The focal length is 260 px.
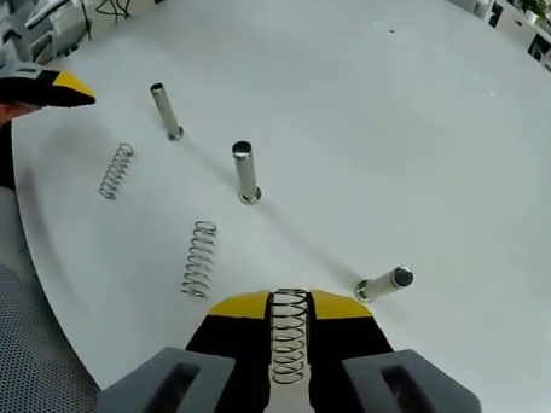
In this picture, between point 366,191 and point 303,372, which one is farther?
point 366,191

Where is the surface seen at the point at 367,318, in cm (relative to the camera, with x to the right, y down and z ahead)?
(3.2, 4.1, 8.1)

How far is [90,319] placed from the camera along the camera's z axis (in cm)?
14.9

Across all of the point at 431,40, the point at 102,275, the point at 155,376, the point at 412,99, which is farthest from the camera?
the point at 431,40

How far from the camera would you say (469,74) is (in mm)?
293

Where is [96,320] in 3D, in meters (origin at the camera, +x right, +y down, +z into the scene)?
(-0.139, 0.093, 0.149)

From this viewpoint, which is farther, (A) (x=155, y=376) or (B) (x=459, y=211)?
(B) (x=459, y=211)

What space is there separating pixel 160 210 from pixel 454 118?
33.0 cm

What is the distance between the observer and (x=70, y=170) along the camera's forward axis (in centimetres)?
20.9

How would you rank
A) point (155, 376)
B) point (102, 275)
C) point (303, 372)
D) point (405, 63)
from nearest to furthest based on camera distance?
point (155, 376) → point (303, 372) → point (102, 275) → point (405, 63)

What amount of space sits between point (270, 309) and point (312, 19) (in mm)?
429

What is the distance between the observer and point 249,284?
168 mm

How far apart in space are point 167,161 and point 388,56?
32.1 cm

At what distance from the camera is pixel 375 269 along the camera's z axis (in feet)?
0.56

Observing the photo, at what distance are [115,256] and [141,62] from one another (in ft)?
0.92

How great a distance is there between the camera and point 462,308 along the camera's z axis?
15.1 centimetres

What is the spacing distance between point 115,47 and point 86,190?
0.31 metres

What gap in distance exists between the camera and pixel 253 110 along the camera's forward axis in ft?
0.78

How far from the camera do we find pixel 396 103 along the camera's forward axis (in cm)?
24.6

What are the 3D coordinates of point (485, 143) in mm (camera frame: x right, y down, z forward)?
(252, -69, 225)

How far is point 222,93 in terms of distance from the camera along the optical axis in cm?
25.1

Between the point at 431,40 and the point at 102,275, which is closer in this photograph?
the point at 102,275

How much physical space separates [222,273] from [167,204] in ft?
0.24
